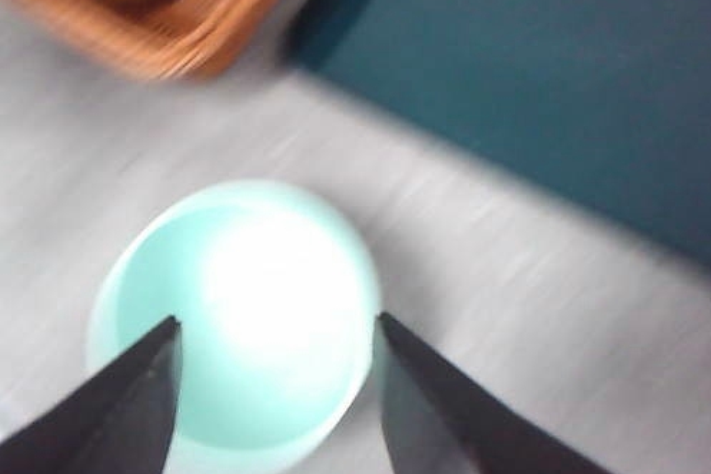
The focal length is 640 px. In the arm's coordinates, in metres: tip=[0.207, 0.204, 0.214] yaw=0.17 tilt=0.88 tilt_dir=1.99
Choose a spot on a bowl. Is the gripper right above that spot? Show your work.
Bowl: pixel (236, 328)
Where the gripper would land: (394, 437)
Offset right in the image ≈ -0.073 m
Offset up in the image ≈ 0.051 m
Image right, in the arm's axes = (cos(yaw), sin(yaw)) = (cos(0.17), sin(0.17)) = (0.986, 0.169)
Image up, in the arm's axes = (-sin(yaw), cos(yaw)) = (-0.169, 0.986)
Move = offset right × image right + offset up × image up = -0.073 × (0.986, 0.169) + 0.051 × (-0.169, 0.986) = (-0.081, 0.038) m
Goal = tip + move = (0.207, 0.204) + (-0.081, 0.038) = (0.126, 0.242) m
Distance to move = √((-0.081)² + 0.038²) = 0.089 m
Lined up (within 0.02 m)? 0.089 ≥ 0.02, so no
